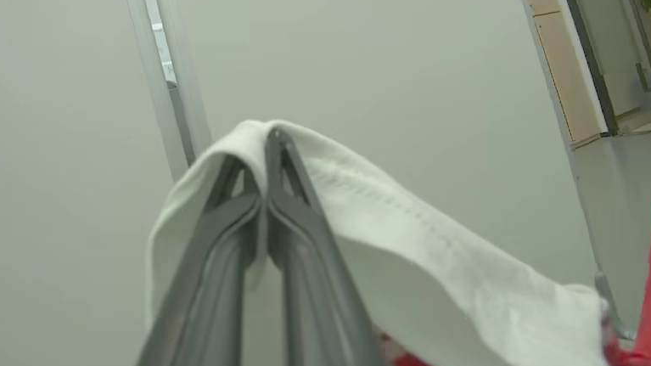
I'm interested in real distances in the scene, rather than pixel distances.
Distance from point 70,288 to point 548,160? The distance is about 1.152 meters.
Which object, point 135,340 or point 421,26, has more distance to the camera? I think point 421,26.
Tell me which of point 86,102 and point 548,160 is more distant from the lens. Point 548,160 is the farther one.
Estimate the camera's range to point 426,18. Around 1.007 meters.
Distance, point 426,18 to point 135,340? Roughly 0.925 meters.
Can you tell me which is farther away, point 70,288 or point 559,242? The more distant is point 559,242.
